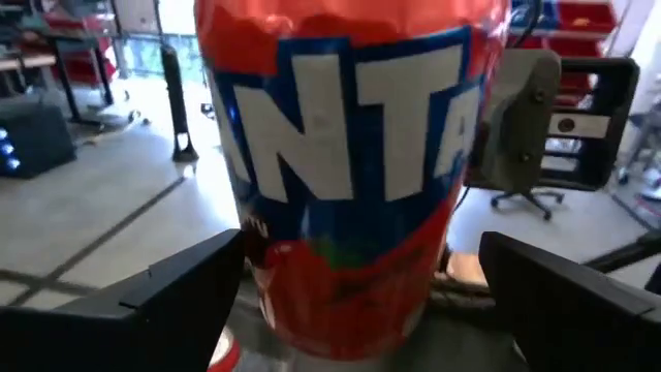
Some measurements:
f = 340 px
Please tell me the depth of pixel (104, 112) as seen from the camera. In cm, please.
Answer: approx. 369.3 centimetres
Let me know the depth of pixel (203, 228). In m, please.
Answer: approx. 2.167 metres
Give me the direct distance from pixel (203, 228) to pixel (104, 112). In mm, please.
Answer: approx. 2550 millimetres
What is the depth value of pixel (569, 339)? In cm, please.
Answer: approx. 7.2 centimetres
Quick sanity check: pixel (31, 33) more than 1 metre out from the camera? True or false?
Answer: true
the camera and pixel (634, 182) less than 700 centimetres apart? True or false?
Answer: true
